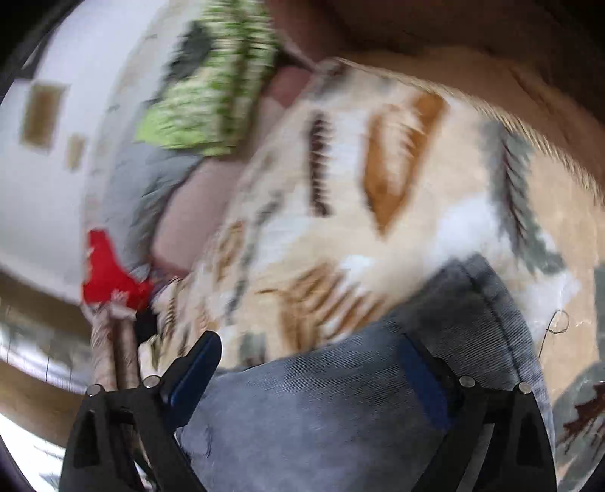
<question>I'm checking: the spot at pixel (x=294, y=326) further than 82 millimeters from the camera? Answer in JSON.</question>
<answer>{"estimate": true}</answer>
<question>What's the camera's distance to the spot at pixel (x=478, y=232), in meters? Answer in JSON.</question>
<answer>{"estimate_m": 0.110}</answer>
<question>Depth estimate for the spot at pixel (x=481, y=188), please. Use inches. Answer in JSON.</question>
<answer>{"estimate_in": 4.4}</answer>
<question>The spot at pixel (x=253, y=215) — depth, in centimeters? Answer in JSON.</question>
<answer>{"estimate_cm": 37.4}</answer>
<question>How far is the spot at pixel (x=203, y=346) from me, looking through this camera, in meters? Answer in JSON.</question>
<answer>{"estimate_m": 0.093}</answer>
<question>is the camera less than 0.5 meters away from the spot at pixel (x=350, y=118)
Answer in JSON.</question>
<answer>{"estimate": true}</answer>
